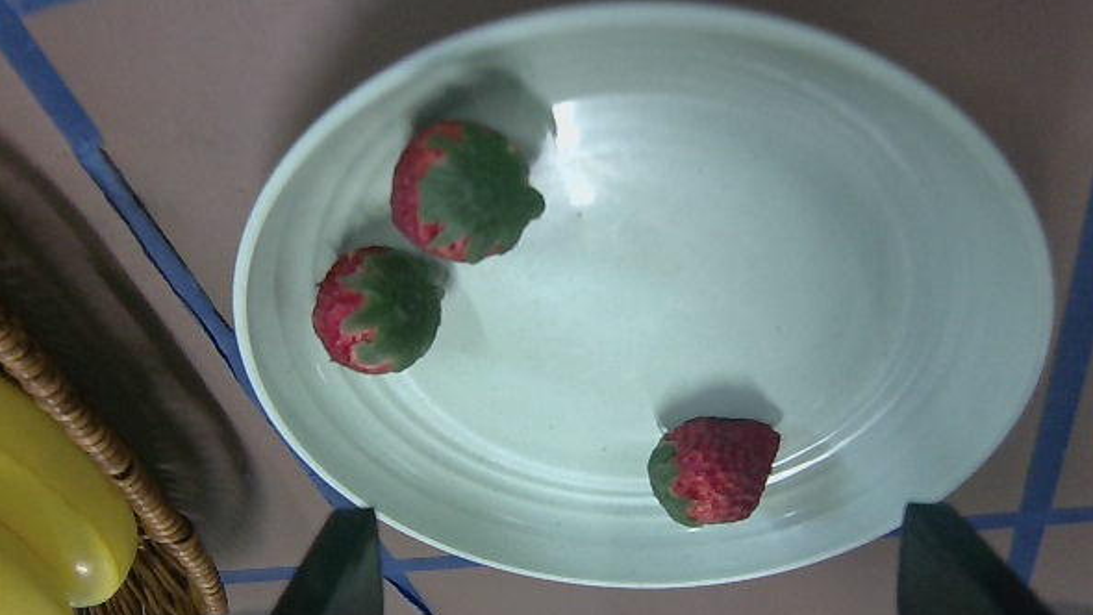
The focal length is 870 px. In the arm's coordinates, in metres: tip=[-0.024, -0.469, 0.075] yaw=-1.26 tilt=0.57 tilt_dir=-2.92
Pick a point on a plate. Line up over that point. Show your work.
Plate: at (780, 238)
Spot straight below the gripper: (643, 252)
Offset right in the image ≈ 0.032 m
Offset up in the image ≈ 0.005 m
Image right, in the arm's axes = (cos(yaw), sin(yaw)) = (cos(-1.26), sin(-1.26)) = (0.306, -0.952)
Image up, in the arm's axes = (-sin(yaw), cos(yaw)) = (0.952, 0.306)
Move = offset right × image right + offset up × image up = 0.032 × (0.306, -0.952) + 0.005 × (0.952, 0.306) = (0.015, -0.029) m
Target = tip + move = (-0.024, -0.469) + (0.015, -0.029) = (-0.009, -0.498) m
Distance to move = √(0.015² + (-0.029)²) = 0.033 m
Lined up to begin with (within 0.02 m)? 0.033 ≥ 0.02, so no
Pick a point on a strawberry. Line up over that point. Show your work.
Strawberry: at (464, 199)
Spot straight below the gripper: (643, 252)
Offset right in the image ≈ -0.038 m
Offset up in the image ≈ 0.032 m
Image right, in the arm's axes = (cos(yaw), sin(yaw)) = (cos(-1.26), sin(-1.26)) = (0.306, -0.952)
Image up, in the arm's axes = (-sin(yaw), cos(yaw)) = (0.952, 0.306)
Move = offset right × image right + offset up × image up = -0.038 × (0.306, -0.952) + 0.032 × (0.952, 0.306) = (0.019, 0.046) m
Target = tip + move = (-0.024, -0.469) + (0.019, 0.046) = (-0.005, -0.423) m
Distance to move = √(0.019² + 0.046²) = 0.050 m
Lined up to begin with (within 0.02 m)? 0.050 ≥ 0.02, so no
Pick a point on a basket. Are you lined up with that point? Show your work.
Basket: at (173, 588)
Spot straight below the gripper: (643, 252)
Offset right in the image ≈ -0.166 m
Offset up in the image ≈ -0.150 m
Image right, in the arm's axes = (cos(yaw), sin(yaw)) = (cos(-1.26), sin(-1.26)) = (0.306, -0.952)
Image up, in the arm's axes = (-sin(yaw), cos(yaw)) = (0.952, 0.306)
Move = offset right × image right + offset up × image up = -0.166 × (0.306, -0.952) + (-0.150) × (0.952, 0.306) = (-0.194, 0.112) m
Target = tip + move = (-0.024, -0.469) + (-0.194, 0.112) = (-0.218, -0.357) m
Distance to move = √((-0.194)² + 0.112²) = 0.224 m
Lined up (within 0.02 m)? 0.224 ≥ 0.02, so no
